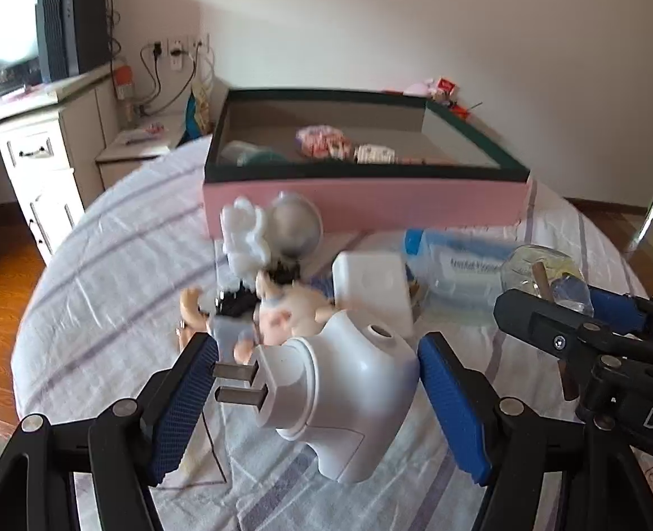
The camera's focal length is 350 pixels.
Looking at the surface at <113, 327> and the white plug adapter located at <351, 399>, what sits nearer the lens is the white plug adapter located at <351, 399>.
The camera depth at the surface at <185, 29> is 103.5 centimetres.
The range from the camera to the surface at <429, 255> is 21.4 centimetres.
The surface at <298, 530> and the white plug adapter located at <351, 399> are 6.9 centimetres apart.
